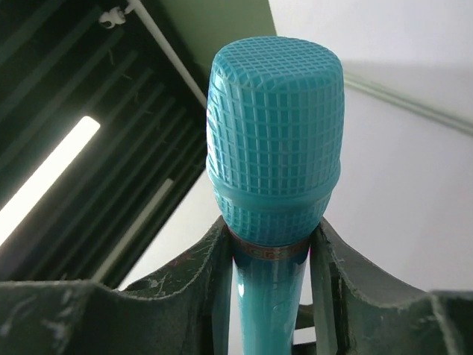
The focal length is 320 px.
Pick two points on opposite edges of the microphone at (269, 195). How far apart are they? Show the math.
Physical size ≈ 3.6 cm
Edges: (215, 195), (330, 196)
Apparent size = √((330 - 215)² + (196 - 195)²) = 115 px
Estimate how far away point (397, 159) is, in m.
0.909
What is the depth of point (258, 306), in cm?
14.5
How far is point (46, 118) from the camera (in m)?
1.540
